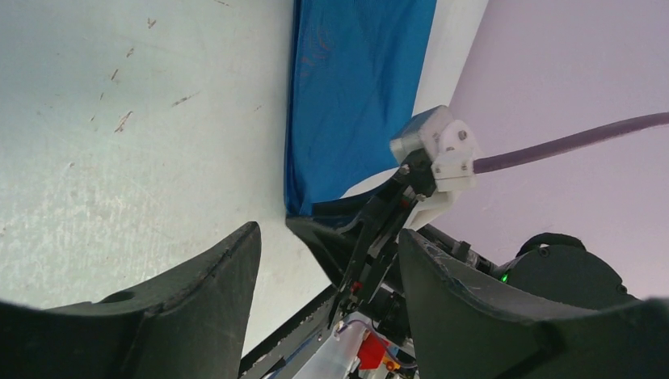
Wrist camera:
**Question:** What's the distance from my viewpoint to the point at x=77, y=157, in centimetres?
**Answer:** About 14.0 centimetres

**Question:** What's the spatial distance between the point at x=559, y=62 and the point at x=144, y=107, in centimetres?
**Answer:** About 82.3 centimetres

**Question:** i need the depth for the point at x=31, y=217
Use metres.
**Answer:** About 0.134 metres

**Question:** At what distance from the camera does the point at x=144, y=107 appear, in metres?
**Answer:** About 0.157 metres

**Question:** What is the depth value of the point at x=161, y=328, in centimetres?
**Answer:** About 6.2 centimetres

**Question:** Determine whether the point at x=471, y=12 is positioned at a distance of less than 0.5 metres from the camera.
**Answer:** No

